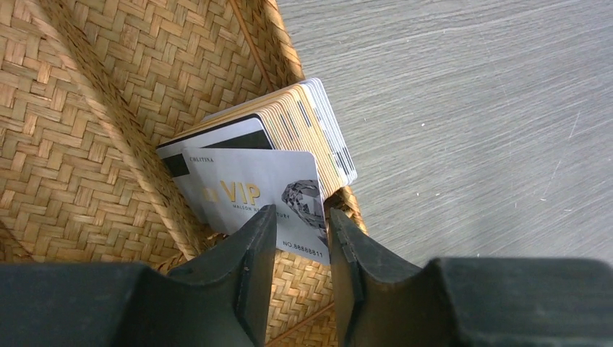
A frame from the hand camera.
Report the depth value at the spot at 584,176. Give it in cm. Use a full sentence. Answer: The z-distance from the camera to the spot at 584,176 is 33.5cm.
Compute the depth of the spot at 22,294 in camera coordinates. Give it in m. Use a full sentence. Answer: The spot at 22,294 is at a depth of 0.032m.
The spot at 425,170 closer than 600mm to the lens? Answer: Yep
